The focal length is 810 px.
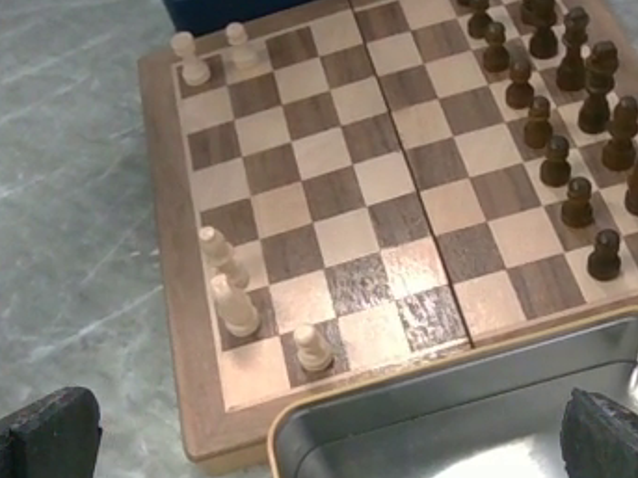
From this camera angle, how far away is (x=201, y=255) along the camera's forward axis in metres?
0.439

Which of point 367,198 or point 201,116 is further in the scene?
point 201,116

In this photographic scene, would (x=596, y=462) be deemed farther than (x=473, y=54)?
No

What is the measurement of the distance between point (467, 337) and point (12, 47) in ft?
1.404

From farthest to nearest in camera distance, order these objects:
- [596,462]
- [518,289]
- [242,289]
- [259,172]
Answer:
[259,172] → [242,289] → [518,289] → [596,462]

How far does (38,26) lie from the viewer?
0.630m

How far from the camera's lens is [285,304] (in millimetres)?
410

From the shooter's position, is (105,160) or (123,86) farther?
(123,86)

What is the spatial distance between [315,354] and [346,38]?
0.735 feet

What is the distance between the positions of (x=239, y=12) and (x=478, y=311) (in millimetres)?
271

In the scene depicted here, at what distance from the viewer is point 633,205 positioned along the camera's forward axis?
395 mm

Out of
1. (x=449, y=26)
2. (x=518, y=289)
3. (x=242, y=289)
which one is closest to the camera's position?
(x=518, y=289)

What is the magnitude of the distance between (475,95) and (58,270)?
0.867ft

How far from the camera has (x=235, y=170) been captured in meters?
0.470

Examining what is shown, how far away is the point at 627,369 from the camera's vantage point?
363 millimetres

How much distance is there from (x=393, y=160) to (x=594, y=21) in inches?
5.96

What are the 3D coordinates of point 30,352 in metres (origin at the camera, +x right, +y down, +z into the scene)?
(-0.162, 0.064, 0.458)

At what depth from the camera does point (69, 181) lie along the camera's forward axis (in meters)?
0.529

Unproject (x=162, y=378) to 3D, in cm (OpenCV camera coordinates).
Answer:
(-8.3, 7.5, 43.0)

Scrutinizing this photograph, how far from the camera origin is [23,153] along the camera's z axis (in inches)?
21.78

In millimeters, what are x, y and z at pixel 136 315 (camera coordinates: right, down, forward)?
(-102, 43, 457)

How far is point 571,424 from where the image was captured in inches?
5.52

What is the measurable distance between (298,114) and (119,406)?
19.5 centimetres
